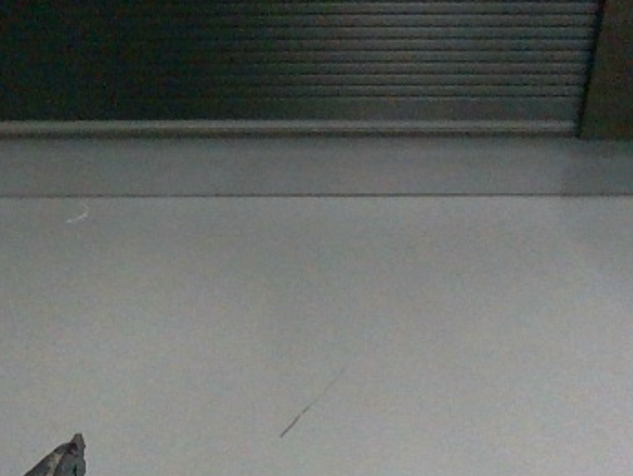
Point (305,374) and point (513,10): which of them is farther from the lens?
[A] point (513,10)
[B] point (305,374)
A
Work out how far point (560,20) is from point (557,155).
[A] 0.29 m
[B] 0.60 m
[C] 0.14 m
A
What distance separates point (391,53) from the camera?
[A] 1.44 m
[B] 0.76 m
A
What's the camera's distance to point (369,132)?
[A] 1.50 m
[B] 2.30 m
A
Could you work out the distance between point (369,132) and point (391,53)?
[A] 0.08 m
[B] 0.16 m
B
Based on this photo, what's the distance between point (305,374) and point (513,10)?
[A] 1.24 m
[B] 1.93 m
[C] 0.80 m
C
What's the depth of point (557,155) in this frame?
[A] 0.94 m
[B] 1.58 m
B
